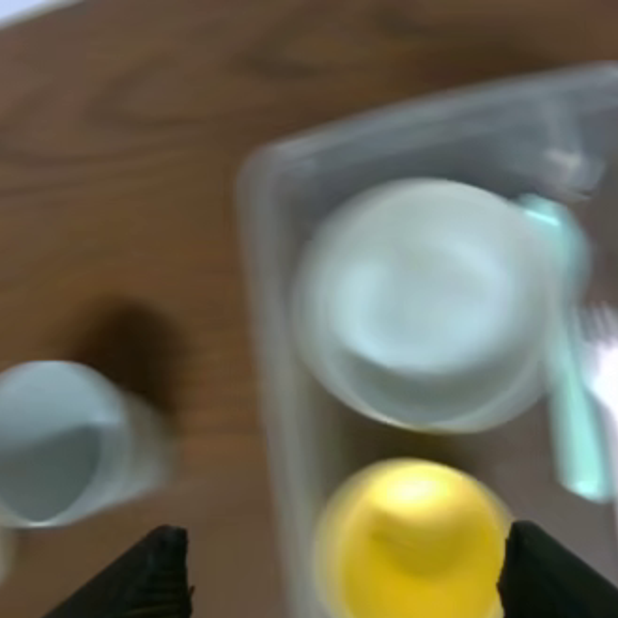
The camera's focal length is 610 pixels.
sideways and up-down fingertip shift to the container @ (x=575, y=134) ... right 4.4 in, up 1.4 in
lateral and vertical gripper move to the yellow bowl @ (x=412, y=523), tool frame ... right 1.4 in, down 4.6 in
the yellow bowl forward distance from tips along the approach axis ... 5.3 in
